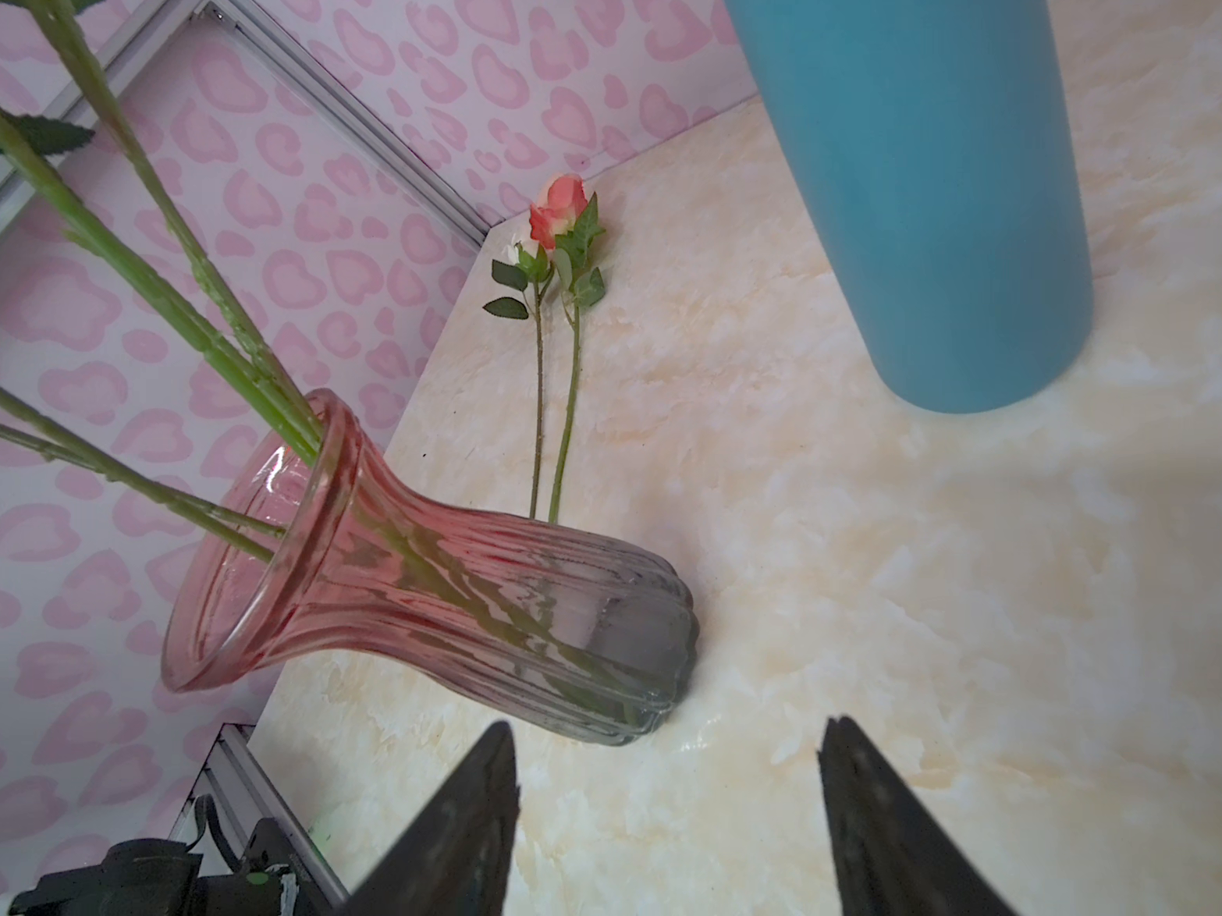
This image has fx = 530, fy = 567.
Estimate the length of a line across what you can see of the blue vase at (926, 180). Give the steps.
Actual span ≈ 9.0 cm
Edge pixels: (806, 203), (1072, 153)
Apparent span = √((1072 − 806)² + (203 − 153)²) = 271 px
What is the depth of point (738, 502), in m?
0.327
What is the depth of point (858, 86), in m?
0.146
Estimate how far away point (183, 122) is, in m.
0.610
